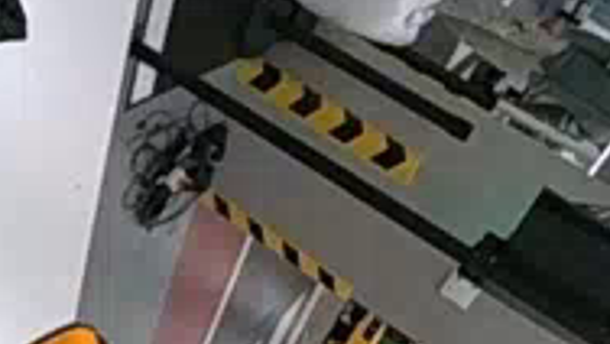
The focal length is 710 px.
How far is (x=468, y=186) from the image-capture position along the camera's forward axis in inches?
104.90

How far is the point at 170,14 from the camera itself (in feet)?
7.018

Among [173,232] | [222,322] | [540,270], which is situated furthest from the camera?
[222,322]

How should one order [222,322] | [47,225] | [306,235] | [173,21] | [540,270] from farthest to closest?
[222,322] → [306,235] → [173,21] → [540,270] → [47,225]

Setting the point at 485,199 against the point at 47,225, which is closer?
the point at 47,225

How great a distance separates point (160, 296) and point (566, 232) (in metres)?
2.235

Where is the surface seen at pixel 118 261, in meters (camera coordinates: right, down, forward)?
(-0.746, 0.358, 2.777)

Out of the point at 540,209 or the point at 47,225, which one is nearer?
the point at 47,225

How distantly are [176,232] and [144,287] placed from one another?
0.300m

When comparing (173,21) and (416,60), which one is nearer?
(173,21)

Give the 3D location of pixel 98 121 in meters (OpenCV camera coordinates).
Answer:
(-0.184, -0.044, 0.632)

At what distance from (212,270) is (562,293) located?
8.354 feet

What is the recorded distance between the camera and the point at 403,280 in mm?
2744

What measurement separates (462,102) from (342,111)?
20.91 inches

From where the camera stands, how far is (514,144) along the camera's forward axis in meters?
2.844

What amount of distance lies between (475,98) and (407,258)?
70.2 centimetres

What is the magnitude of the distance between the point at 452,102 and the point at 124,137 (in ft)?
4.371

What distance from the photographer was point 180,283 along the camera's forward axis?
3.634 meters

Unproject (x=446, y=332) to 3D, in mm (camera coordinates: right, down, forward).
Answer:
(556, 635, 2740)

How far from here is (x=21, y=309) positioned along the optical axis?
68.9 centimetres

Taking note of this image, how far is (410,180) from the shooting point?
8.722ft

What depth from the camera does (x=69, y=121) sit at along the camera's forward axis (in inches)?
23.36

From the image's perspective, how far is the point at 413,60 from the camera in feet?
9.382
